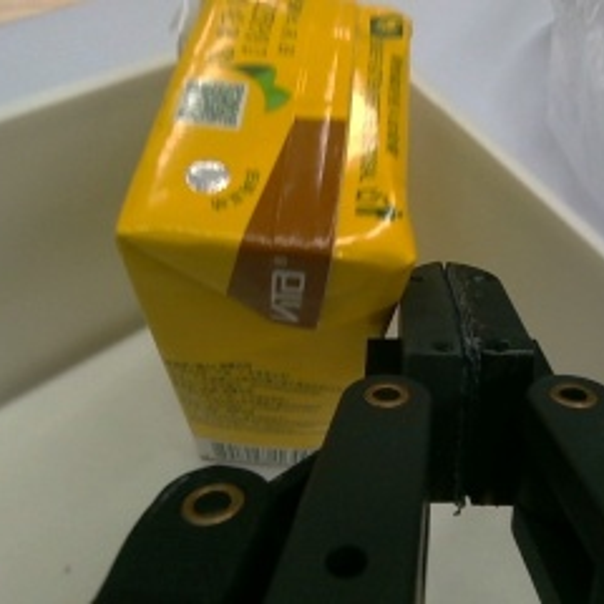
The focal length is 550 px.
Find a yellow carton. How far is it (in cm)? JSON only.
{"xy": [265, 232], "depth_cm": 8.7}
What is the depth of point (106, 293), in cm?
15.9
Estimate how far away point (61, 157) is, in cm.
12.3
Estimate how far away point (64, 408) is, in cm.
16.3
